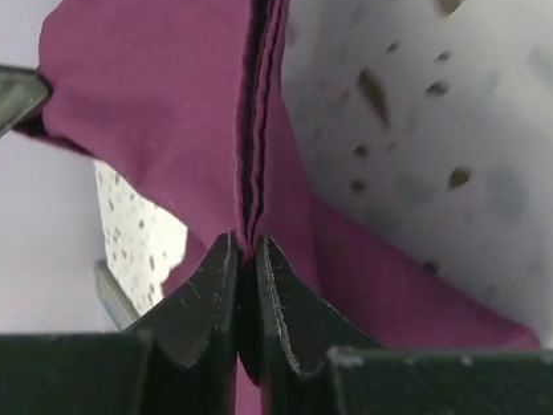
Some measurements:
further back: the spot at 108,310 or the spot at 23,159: the spot at 108,310
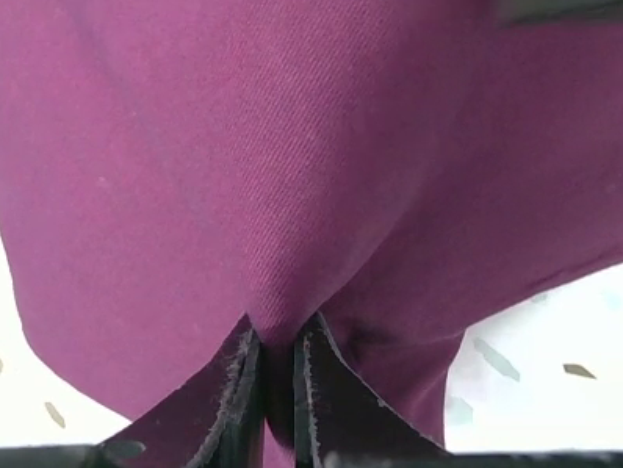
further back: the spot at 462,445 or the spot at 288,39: the spot at 462,445
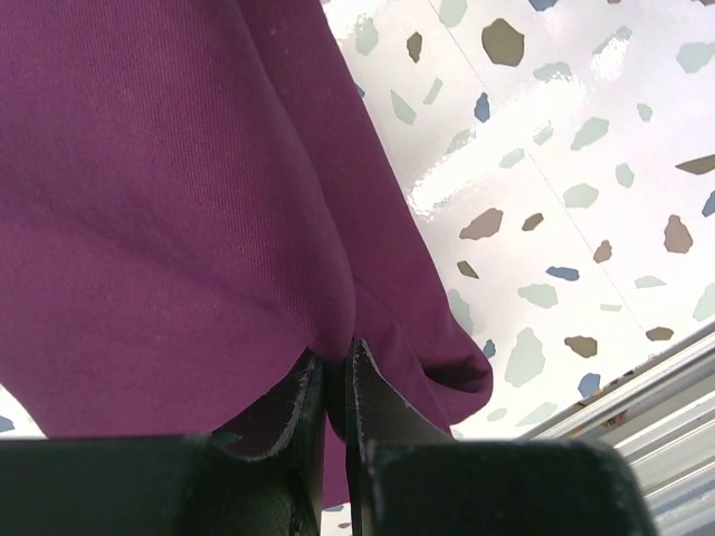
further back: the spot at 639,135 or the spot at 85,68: the spot at 639,135
